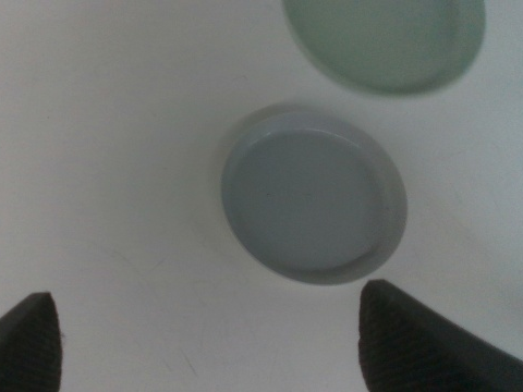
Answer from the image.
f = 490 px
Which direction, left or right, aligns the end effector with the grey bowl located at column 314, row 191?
Right
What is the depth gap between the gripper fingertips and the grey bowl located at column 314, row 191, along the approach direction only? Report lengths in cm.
38.4 centimeters
